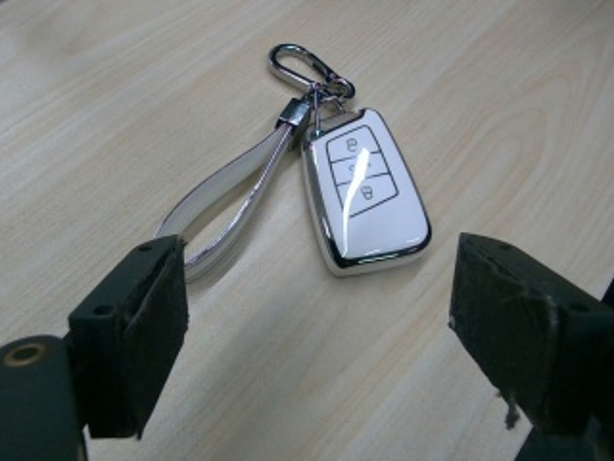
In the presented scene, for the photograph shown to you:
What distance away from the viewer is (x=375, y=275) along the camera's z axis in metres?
0.160

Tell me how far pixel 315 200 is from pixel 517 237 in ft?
0.279

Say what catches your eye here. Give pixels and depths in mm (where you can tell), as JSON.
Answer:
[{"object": "white car key fob", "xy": [365, 189], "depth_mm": 158}, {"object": "pale loop strap", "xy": [231, 206]}, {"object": "silver carabiner clip", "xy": [309, 68], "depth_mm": 201}]

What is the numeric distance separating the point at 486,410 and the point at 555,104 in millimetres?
152

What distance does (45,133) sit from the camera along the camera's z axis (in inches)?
6.64

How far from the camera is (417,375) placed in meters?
0.146

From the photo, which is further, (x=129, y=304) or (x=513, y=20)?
(x=513, y=20)

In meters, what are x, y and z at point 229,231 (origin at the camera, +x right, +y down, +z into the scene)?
(-0.029, 0.000, 0.155)

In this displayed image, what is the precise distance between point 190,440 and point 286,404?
3.2 centimetres

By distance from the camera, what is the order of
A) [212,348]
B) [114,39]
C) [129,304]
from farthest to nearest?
[114,39] > [212,348] > [129,304]

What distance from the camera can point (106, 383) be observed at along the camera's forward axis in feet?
0.215

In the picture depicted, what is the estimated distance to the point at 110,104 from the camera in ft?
0.585

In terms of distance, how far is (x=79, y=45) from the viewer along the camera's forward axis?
0.191 m

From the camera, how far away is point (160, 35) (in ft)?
0.652

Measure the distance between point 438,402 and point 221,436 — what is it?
0.073 meters

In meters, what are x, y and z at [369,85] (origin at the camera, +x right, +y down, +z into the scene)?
(0.030, -0.069, 0.200)

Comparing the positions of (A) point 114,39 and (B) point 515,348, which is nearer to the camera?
(B) point 515,348

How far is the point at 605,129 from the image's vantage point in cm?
20.6
